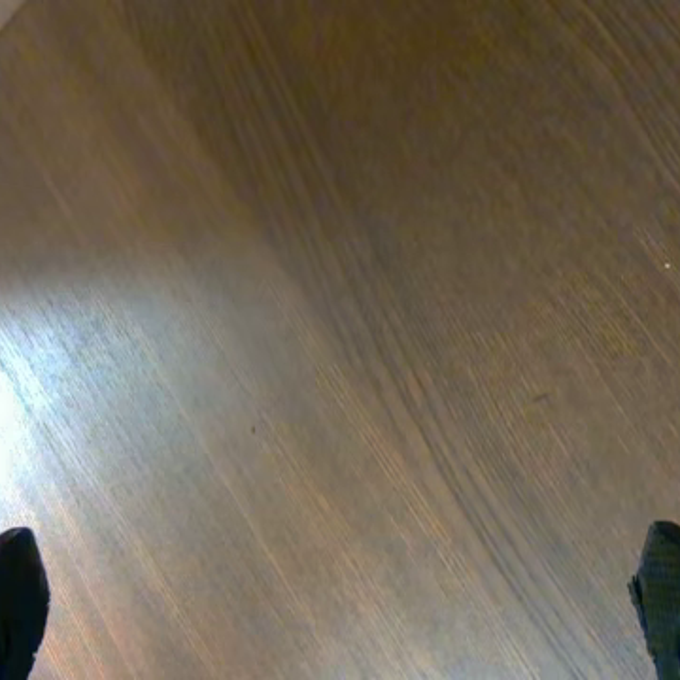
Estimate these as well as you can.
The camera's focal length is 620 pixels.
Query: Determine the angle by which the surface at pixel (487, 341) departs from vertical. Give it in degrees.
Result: 90 deg
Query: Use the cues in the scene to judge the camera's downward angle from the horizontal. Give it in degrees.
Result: 71 deg
